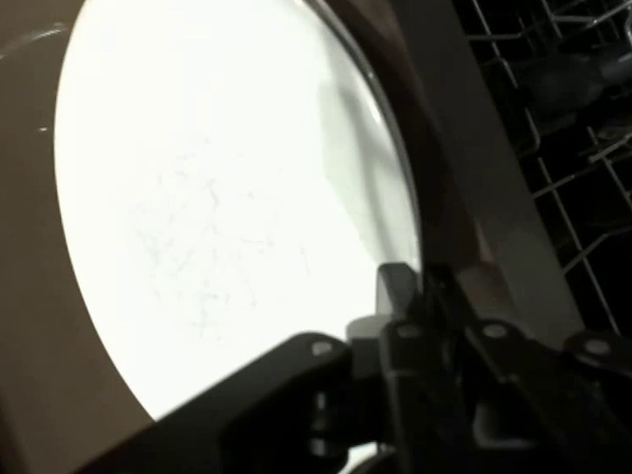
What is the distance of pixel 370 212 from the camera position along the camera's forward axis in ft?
0.622

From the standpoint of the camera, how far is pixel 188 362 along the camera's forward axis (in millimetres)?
266

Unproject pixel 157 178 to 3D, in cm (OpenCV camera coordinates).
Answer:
(-6.5, -2.4, 25.4)

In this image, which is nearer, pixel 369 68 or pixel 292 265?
pixel 369 68

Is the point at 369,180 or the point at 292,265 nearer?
the point at 369,180

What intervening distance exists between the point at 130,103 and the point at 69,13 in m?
0.084

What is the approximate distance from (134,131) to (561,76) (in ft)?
0.940

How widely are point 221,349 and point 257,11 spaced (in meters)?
0.133

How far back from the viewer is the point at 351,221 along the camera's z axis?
0.196 m

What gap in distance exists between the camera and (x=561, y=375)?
0.107 metres

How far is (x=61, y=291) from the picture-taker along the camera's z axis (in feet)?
1.275

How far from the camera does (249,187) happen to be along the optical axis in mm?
223

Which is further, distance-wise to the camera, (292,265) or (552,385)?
(292,265)

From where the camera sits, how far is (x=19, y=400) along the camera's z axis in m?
0.485

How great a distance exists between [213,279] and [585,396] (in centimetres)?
17.1

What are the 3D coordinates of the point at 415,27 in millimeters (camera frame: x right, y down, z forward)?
(31, -65, 194)

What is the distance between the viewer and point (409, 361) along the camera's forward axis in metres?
0.116
